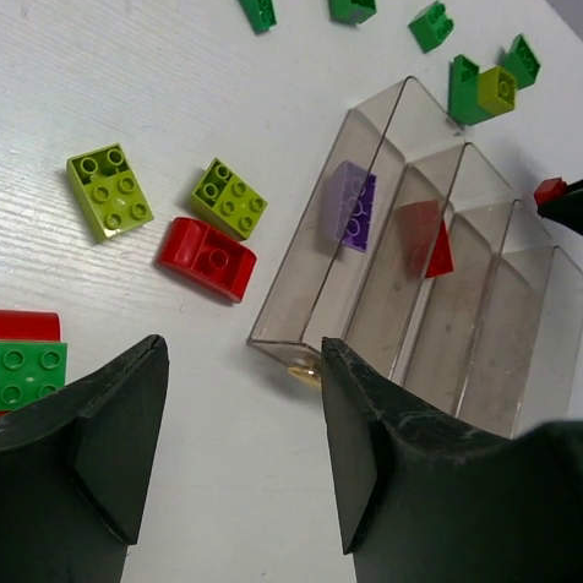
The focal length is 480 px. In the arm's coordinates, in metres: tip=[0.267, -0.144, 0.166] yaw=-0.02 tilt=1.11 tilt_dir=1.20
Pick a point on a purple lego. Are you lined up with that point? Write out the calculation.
Purple lego: at (347, 212)
Where the gripper would land if it went straight down: (97, 347)
Error right in the picture ≈ 0.158 m
Error up in the picture ≈ 0.096 m
Picture right, in the arm's axes = (cos(yaw), sin(yaw)) = (cos(-0.02), sin(-0.02)) = (1.000, -0.020)
Picture up, in the arm's axes = (-sin(yaw), cos(yaw)) = (0.020, 1.000)
Move = error right × picture right + error up × picture up = 0.158 × (1.000, -0.020) + 0.096 × (0.020, 1.000) = (0.160, 0.093) m
Target = tip + move = (0.267, -0.144) + (0.160, 0.093) = (0.427, -0.051) m
Length of the move = √(0.160² + 0.093²) = 0.185 m
Lined up (within 0.02 m)? 0.185 ≥ 0.02, so no
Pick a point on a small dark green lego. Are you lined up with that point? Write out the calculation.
Small dark green lego: at (28, 369)
Where the gripper would land if it went straight down: (97, 347)
Error right in the picture ≈ -0.042 m
Error up in the picture ≈ -0.011 m
Picture right, in the arm's axes = (cos(yaw), sin(yaw)) = (cos(-0.02), sin(-0.02)) = (1.000, -0.020)
Picture up, in the arm's axes = (-sin(yaw), cos(yaw)) = (0.020, 1.000)
Move = error right × picture right + error up × picture up = -0.042 × (1.000, -0.020) + (-0.011) × (0.020, 1.000) = (-0.042, -0.010) m
Target = tip + move = (0.267, -0.144) + (-0.042, -0.010) = (0.225, -0.154) m
Length of the move = √((-0.042)² + (-0.010)²) = 0.043 m
Lined up (within 0.02 m)? 0.043 ≥ 0.02, so no
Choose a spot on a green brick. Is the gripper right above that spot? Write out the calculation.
Green brick: at (104, 184)
Where the gripper would land if it went straight down: (97, 347)
Error right in the picture ≈ -0.007 m
Error up in the picture ≈ 0.089 m
Picture right, in the arm's axes = (cos(yaw), sin(yaw)) = (cos(-0.02), sin(-0.02)) = (1.000, -0.020)
Picture up, in the arm's axes = (-sin(yaw), cos(yaw)) = (0.020, 1.000)
Move = error right × picture right + error up × picture up = -0.007 × (1.000, -0.020) + 0.089 × (0.020, 1.000) = (-0.005, 0.089) m
Target = tip + move = (0.267, -0.144) + (-0.005, 0.089) = (0.262, -0.055) m
Length of the move = √((-0.005)² + 0.089²) = 0.089 m
Lined up (within 0.02 m)? 0.089 ≥ 0.02, so no
